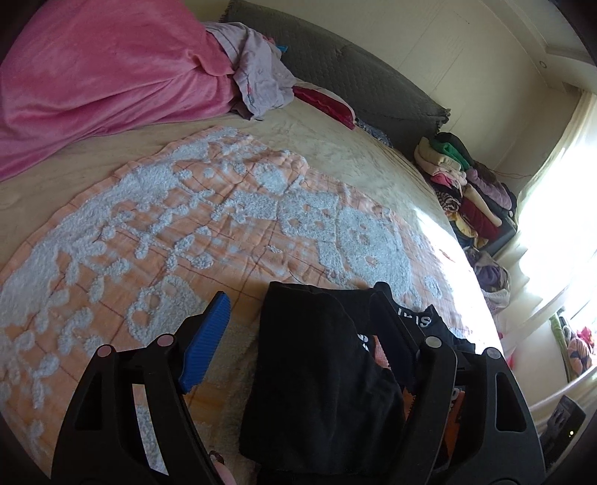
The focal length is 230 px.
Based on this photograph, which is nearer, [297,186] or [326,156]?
[297,186]

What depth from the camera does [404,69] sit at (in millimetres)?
1479

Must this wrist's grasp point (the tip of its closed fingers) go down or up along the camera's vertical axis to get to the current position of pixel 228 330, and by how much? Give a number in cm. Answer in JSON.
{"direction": "down", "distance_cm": 4.8}

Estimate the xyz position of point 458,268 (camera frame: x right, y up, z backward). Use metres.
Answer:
(0.519, -0.100, -0.608)

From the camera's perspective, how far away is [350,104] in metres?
1.57

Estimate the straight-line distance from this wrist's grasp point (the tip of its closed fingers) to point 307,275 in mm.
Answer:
147

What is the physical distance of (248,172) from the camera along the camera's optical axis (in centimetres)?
36.0

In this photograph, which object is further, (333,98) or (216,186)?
(333,98)

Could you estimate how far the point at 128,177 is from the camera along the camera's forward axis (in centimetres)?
23.4

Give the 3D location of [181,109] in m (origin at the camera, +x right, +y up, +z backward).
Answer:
(-0.251, 0.278, -0.393)

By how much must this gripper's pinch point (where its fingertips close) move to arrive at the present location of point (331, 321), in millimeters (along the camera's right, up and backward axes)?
(29, -37, -56)

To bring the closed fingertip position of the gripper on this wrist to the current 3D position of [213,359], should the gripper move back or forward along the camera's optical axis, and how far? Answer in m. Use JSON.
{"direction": "forward", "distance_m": 0.031}

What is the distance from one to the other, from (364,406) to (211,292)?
182mm

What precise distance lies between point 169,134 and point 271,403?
44.6 cm

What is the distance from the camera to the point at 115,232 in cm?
18.1

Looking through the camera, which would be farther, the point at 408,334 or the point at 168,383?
the point at 408,334

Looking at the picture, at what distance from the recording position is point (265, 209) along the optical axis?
33.5 centimetres

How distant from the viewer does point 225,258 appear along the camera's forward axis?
23.4 cm

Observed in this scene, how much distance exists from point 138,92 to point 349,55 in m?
1.80

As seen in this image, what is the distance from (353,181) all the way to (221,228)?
44.0 centimetres

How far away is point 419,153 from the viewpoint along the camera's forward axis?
64.31 inches

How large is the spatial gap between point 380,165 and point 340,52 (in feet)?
4.13

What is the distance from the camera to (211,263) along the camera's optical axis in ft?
0.72

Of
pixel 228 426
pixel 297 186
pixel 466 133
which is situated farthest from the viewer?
pixel 466 133

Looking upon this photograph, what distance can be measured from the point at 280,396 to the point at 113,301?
0.516 feet

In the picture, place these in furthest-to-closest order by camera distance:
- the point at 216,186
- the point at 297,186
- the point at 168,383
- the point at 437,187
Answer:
1. the point at 437,187
2. the point at 297,186
3. the point at 216,186
4. the point at 168,383

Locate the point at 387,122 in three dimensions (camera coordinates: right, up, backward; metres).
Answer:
(0.737, 0.948, -1.613)
